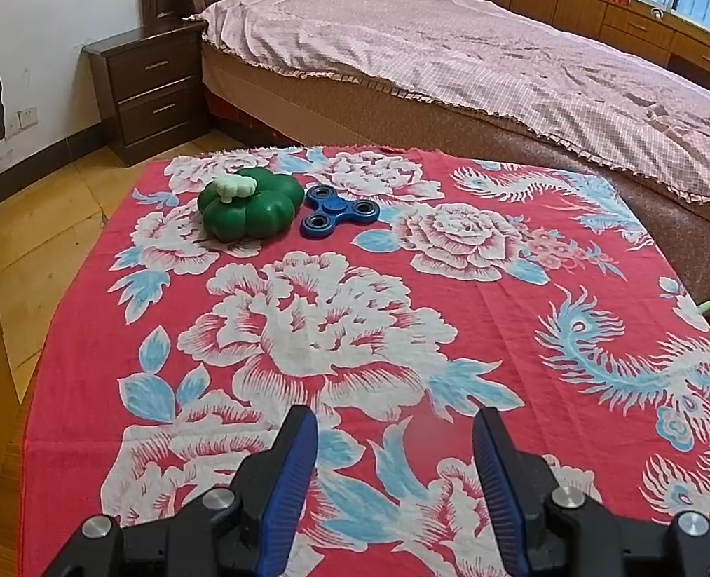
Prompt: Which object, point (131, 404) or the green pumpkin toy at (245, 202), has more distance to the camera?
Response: the green pumpkin toy at (245, 202)

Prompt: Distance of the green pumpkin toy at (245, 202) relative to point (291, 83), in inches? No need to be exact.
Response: 41 in

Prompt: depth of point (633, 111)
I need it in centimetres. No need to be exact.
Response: 89 cm

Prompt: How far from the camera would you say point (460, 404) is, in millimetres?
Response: 248 mm

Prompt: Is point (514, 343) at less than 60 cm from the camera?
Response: yes

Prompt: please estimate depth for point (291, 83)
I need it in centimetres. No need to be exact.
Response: 121 cm

